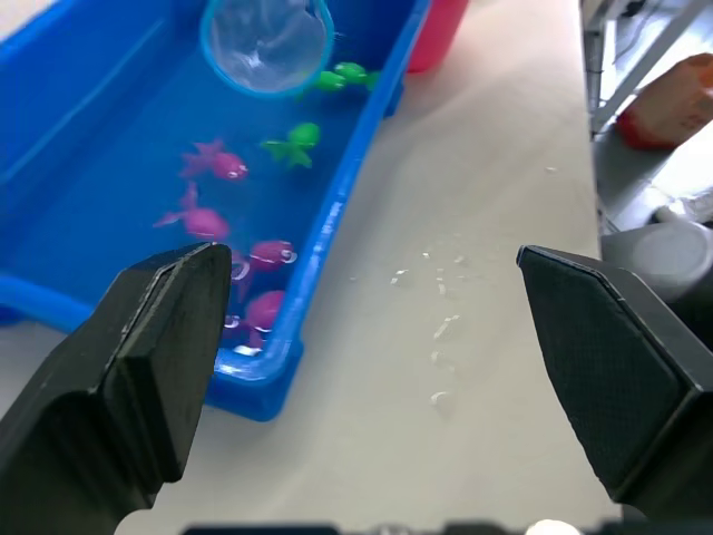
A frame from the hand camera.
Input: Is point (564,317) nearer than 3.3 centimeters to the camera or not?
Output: no
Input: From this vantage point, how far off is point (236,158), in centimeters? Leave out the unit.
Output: 25.4
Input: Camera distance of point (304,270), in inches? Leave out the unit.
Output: 6.6
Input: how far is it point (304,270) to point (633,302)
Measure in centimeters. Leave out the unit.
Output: 11.9
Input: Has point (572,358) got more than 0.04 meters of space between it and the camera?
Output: yes
